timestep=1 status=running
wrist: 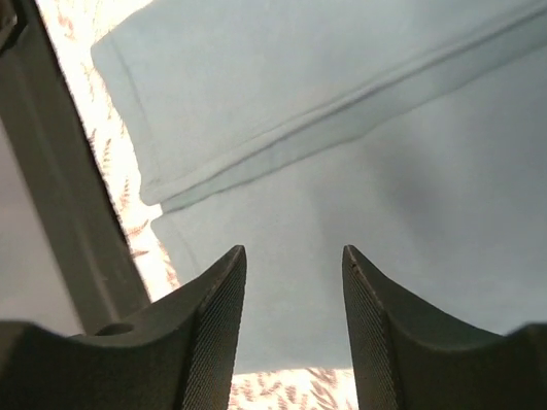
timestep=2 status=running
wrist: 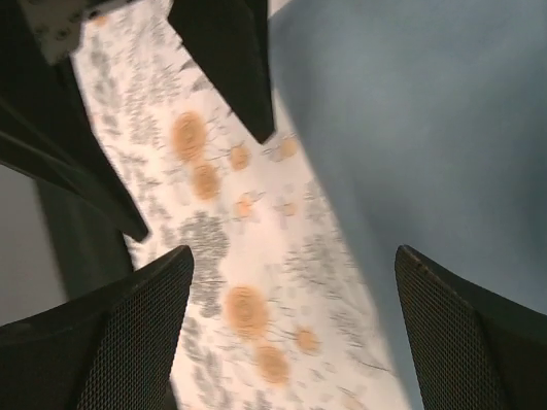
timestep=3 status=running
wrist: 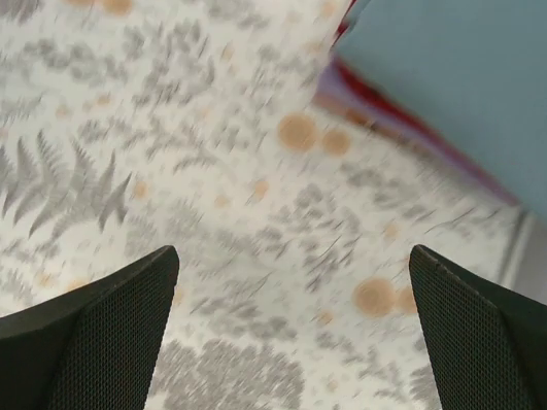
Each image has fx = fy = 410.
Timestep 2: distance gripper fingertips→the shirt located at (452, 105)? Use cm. around 12.8 cm
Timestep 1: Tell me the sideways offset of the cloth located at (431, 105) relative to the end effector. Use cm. right 6.2 cm
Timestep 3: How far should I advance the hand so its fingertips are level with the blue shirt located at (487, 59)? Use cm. around 24.6 cm
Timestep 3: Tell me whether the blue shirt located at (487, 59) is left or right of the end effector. right
